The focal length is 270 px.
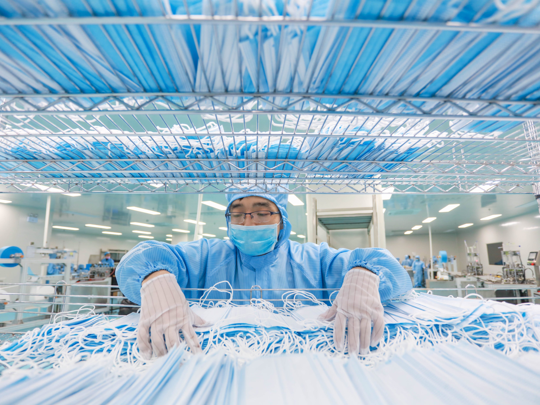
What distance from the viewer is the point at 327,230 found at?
507 cm

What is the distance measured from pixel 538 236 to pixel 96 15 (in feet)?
33.6

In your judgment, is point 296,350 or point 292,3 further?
point 296,350

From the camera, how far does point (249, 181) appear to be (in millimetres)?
1259

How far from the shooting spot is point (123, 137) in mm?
882

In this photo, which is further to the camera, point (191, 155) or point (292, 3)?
point (191, 155)

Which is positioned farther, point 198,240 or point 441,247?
point 441,247

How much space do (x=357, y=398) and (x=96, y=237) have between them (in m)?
13.5

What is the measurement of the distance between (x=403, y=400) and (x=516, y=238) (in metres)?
11.0

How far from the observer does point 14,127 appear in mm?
1091

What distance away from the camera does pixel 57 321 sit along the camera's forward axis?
1.27 metres

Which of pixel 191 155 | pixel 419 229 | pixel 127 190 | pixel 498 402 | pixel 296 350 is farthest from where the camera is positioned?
pixel 419 229

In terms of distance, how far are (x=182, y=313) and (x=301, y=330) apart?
0.33 meters

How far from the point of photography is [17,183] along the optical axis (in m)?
1.25

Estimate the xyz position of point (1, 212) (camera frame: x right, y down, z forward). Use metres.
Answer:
(-6.32, 0.24, 6.05)

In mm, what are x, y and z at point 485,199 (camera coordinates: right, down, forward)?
(4828, -70, 6293)

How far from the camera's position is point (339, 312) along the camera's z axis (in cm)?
74

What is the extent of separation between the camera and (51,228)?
326 inches

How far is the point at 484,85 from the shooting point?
55cm

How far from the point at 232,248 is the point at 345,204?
7.47ft

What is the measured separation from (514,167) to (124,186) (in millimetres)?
1558

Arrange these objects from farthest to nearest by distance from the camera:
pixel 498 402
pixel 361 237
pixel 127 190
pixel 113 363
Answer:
1. pixel 361 237
2. pixel 127 190
3. pixel 113 363
4. pixel 498 402

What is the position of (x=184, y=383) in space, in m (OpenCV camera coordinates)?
(-0.13, 0.28, 0.41)
